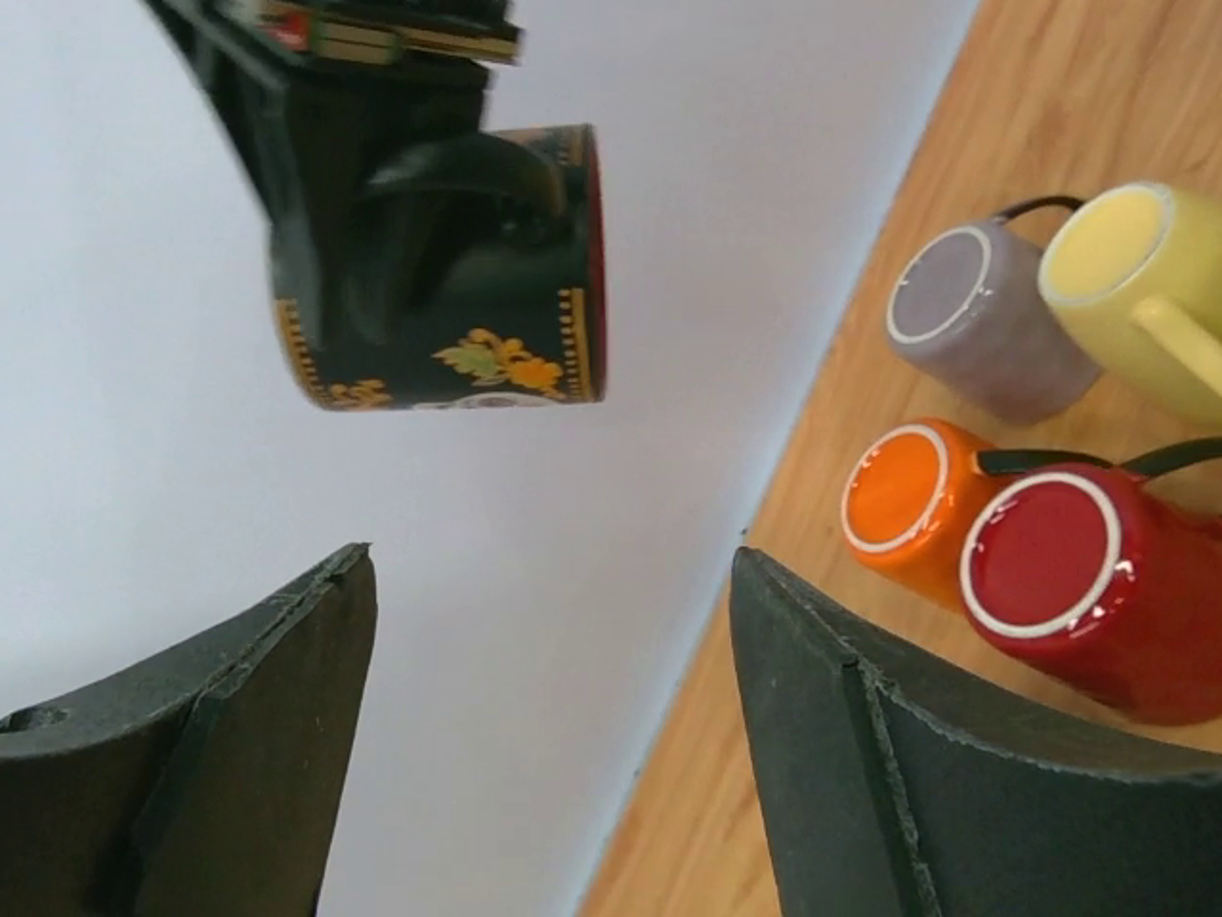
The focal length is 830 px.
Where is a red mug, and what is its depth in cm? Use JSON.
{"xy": [1119, 591], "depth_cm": 29.0}
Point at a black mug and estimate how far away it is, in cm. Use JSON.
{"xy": [495, 342], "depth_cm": 28.2}
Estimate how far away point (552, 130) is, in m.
0.283
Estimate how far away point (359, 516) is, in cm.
62.1
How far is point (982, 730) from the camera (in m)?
0.073
